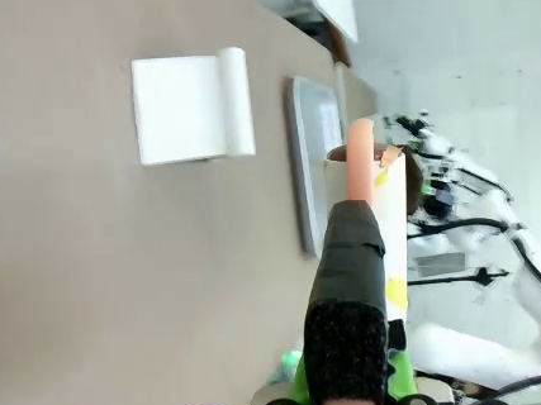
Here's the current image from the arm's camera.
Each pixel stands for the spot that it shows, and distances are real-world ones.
For the log: distance between pixel [200, 360] and pixel [449, 134]? Round it.
approx. 3.4 m
From where this photo was taken, how far away is pixel [259, 291]? Round it.
approx. 0.7 m
What's the camera depth reading for pixel [449, 134]? Round it.
approx. 3.5 m
